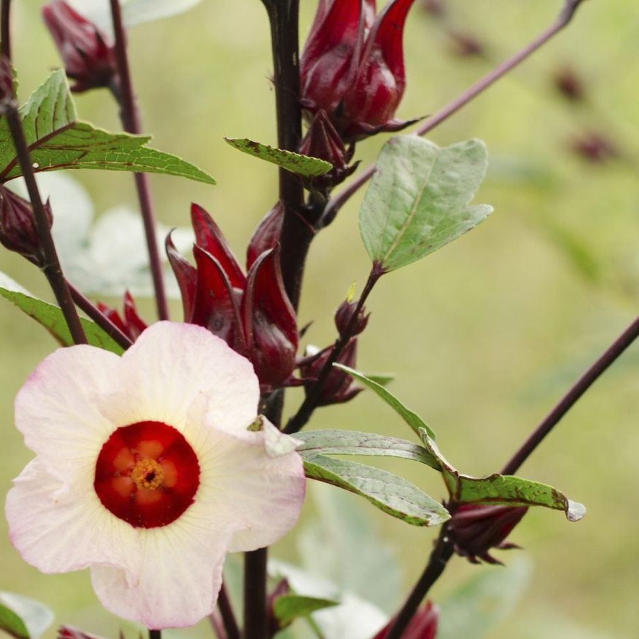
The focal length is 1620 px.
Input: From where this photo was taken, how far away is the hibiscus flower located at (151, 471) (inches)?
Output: Approx. 16.5in
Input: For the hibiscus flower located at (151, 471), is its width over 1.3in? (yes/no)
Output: Yes
